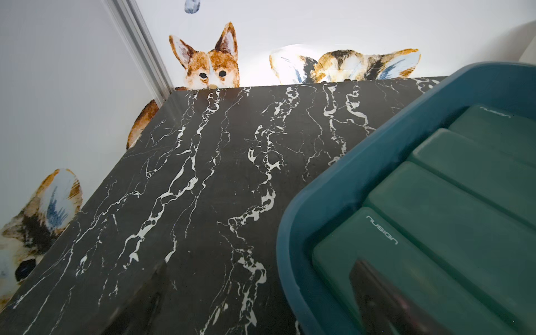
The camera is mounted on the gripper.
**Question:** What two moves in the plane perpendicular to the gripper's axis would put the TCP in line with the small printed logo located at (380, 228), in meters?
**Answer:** Right by 0.097 m / down by 0.027 m

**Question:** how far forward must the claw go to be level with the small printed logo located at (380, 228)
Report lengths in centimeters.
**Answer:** 5.2 cm

